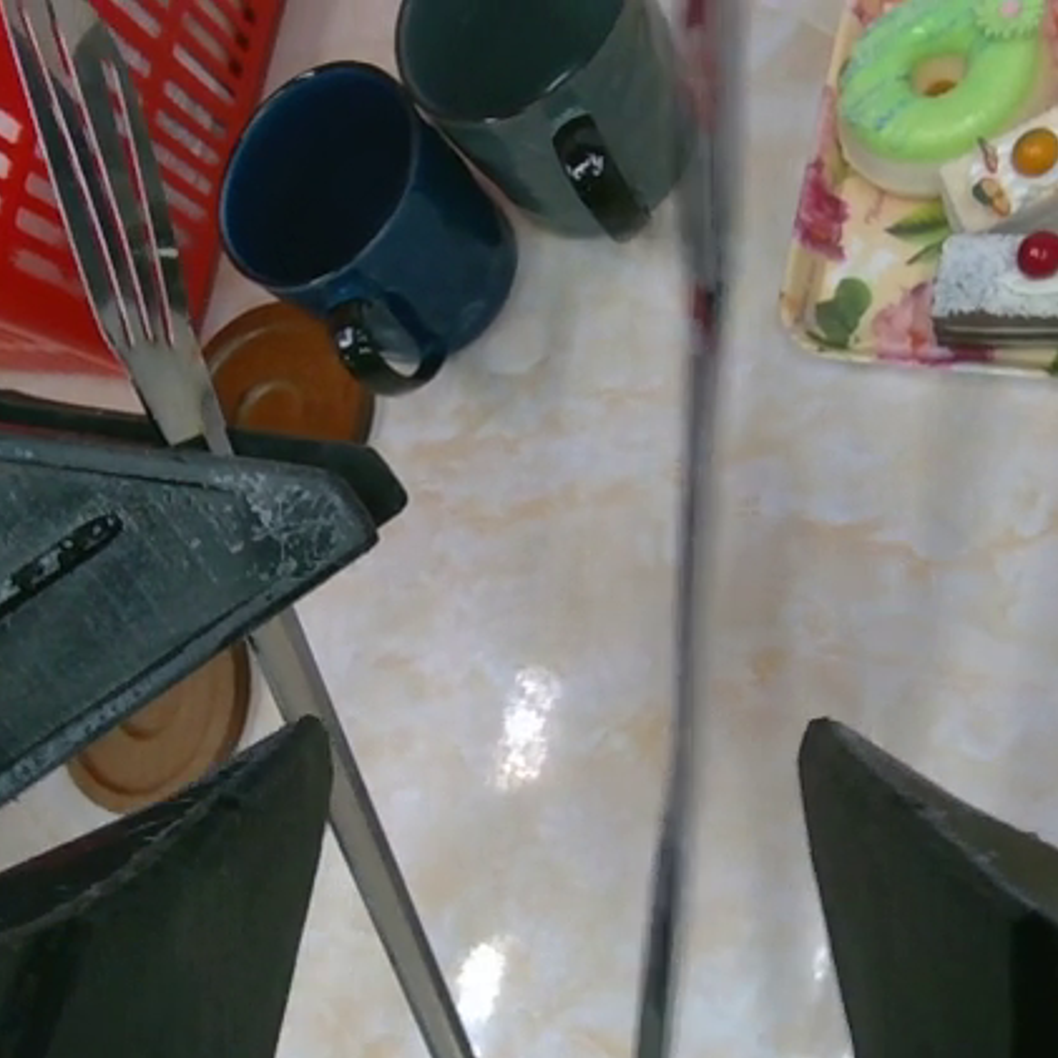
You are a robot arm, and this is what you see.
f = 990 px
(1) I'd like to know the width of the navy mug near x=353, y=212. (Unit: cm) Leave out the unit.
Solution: 8.0
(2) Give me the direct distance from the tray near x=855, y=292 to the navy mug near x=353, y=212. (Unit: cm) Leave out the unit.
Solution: 21.0
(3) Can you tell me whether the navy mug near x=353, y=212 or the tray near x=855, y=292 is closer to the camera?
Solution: tray
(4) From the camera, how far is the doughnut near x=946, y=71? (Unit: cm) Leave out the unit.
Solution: 32.3
